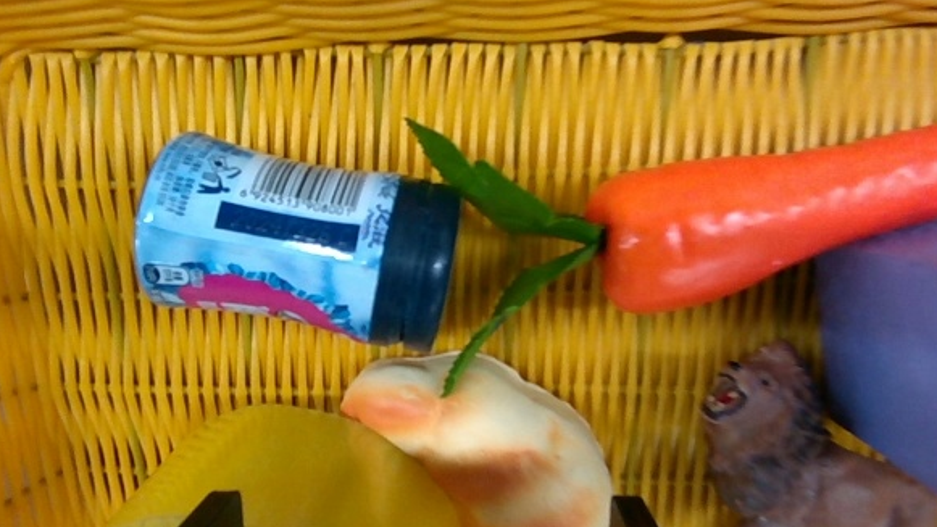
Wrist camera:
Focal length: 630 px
Q1. After turning the image a quarter turn clockwise, would the tape at 349,526 sit above or below the carrot toy at 682,232?
A1. above

Q2. Which direction, as seen by the camera, would carry the carrot toy at 682,232 away from the tape at 349,526 rather than toward it: right or left?
A2. right

Q3. Sorting the croissant at 518,461 and the small bottle at 345,252 by pixel x in descending order, which comes first, the croissant at 518,461 or the small bottle at 345,252?
A3. the croissant

Q4. After mirroring the image left-to-right, which would appear higher, the carrot toy at 682,232 or the croissant at 518,461?
A4. the carrot toy

